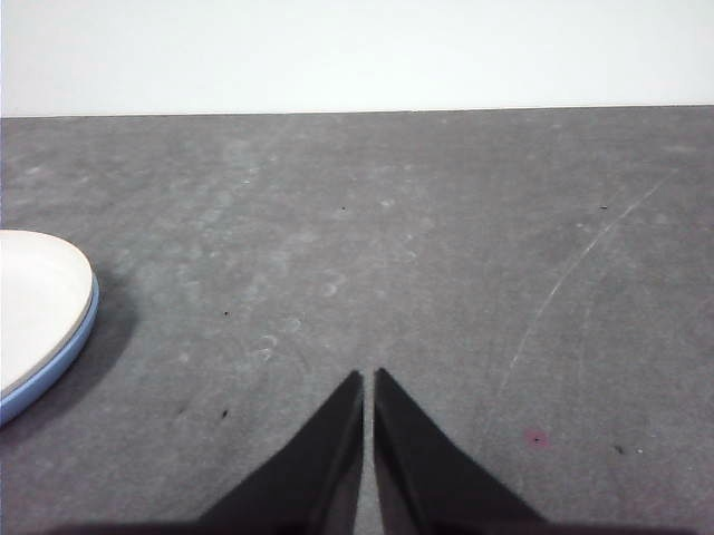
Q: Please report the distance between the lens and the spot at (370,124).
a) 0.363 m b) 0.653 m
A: b)
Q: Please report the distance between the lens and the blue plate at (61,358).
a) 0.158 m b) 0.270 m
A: b)
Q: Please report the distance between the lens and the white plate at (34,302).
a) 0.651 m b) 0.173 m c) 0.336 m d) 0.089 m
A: c)
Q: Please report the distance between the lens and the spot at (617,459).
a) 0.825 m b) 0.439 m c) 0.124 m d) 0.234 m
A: d)
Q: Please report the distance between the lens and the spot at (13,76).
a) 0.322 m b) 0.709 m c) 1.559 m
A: b)
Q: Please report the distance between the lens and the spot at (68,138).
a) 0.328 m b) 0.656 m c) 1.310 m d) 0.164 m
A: b)
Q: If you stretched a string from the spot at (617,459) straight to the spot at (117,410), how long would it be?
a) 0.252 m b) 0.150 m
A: a)
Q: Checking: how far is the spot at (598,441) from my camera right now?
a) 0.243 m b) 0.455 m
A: a)
